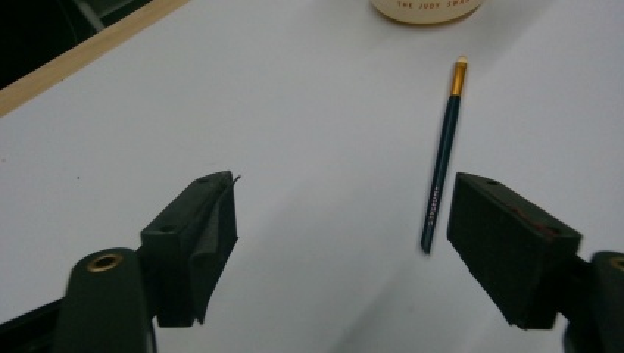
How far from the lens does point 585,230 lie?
0.519 feet

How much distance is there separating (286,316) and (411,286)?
0.064 metres

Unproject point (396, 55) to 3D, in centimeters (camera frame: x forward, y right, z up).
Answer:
(24.9, 6.6, 9.5)

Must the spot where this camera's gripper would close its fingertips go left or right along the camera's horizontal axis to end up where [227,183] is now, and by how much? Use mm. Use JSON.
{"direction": "left", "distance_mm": 36}

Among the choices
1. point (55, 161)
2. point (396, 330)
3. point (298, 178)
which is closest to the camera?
point (396, 330)

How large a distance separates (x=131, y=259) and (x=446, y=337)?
136mm

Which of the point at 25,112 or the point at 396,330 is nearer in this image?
the point at 396,330

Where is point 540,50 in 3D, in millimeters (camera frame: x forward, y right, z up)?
(227, 164, 90)

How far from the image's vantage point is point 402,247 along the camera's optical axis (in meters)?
0.167

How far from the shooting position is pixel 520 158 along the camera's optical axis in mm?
185

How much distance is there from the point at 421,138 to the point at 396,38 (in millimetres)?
106

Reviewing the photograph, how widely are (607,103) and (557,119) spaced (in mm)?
32

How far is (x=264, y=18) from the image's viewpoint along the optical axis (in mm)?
308

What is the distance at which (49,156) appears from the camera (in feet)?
0.813

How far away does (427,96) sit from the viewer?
0.221 m

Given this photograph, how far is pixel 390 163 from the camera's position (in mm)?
196

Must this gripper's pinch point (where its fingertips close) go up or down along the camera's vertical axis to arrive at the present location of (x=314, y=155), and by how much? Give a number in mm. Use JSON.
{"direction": "up", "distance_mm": 22}

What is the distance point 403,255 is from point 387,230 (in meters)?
0.016

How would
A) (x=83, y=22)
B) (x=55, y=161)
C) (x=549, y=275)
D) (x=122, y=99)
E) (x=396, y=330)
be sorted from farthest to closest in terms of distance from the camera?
(x=83, y=22), (x=122, y=99), (x=55, y=161), (x=396, y=330), (x=549, y=275)

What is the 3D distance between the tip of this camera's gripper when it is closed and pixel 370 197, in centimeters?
7.6

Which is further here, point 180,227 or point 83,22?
point 83,22

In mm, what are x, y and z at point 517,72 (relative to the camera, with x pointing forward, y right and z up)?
(219, 142, 72)

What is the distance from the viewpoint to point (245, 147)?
22.1cm

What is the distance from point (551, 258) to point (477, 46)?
0.725 feet

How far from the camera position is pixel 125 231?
0.654 feet

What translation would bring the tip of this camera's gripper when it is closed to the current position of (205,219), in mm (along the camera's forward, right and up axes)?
(-34, -36, -3)

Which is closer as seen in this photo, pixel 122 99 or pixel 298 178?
pixel 298 178
